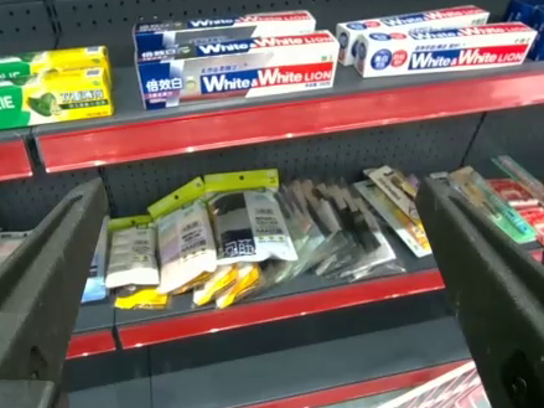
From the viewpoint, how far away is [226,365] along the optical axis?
1.073 meters

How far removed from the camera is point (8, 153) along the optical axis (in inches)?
16.47

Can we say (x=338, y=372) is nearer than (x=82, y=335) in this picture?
No

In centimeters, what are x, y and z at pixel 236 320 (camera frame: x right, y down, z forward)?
(-7.3, 22.1, 75.9)

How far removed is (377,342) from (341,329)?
9.9 cm

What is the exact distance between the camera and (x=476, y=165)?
112.3 cm

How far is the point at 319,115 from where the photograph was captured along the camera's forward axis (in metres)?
0.501

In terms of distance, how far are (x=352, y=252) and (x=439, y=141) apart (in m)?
0.420

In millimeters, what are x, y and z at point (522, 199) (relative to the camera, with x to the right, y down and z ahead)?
(571, -10, 1019)

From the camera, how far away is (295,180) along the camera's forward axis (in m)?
0.960

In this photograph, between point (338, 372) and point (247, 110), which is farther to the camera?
point (338, 372)

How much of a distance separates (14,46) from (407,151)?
86.1cm

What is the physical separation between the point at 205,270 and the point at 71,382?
0.565 m

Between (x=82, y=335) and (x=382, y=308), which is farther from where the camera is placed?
(x=382, y=308)

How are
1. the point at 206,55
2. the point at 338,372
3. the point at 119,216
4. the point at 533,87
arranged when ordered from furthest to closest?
the point at 338,372 → the point at 119,216 → the point at 533,87 → the point at 206,55

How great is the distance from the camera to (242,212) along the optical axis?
2.599 feet

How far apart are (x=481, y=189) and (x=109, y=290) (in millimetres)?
870

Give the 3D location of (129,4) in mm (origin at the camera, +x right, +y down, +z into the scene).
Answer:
(-230, -319, 630)

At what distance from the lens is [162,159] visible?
2.744ft

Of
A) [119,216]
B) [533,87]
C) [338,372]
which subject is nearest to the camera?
[533,87]

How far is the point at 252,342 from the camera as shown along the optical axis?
110.8 cm

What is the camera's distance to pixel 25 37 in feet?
2.002

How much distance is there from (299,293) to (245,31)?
1.549ft
